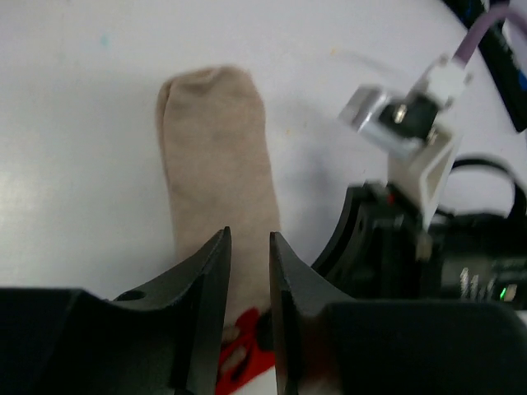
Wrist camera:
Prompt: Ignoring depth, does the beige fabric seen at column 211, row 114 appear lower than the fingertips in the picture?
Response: no

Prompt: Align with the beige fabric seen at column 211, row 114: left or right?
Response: left

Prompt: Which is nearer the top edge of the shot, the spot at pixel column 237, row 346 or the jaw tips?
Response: the jaw tips

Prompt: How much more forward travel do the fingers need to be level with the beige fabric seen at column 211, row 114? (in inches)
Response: 4.4 inches

